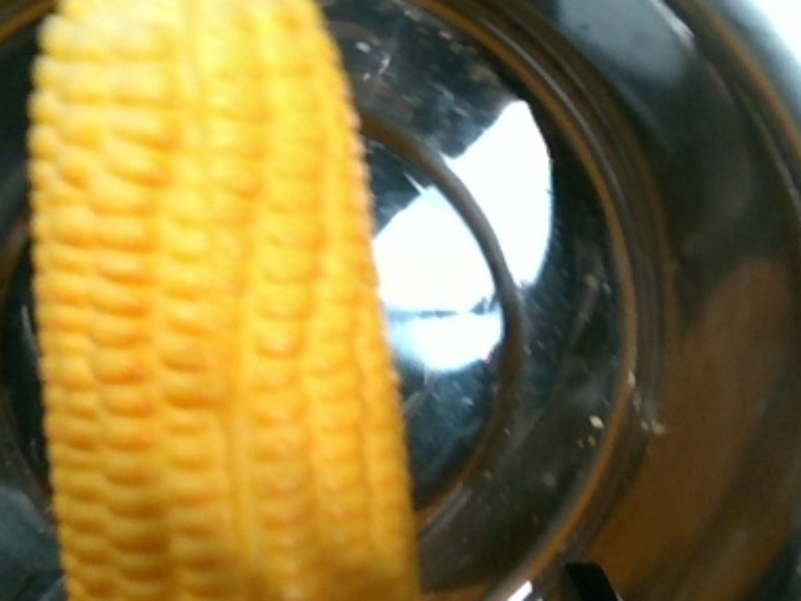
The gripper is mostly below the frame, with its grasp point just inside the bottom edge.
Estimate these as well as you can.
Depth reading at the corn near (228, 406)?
About 11.3 centimeters.
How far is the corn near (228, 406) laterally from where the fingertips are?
Left: 1.0 centimeters.
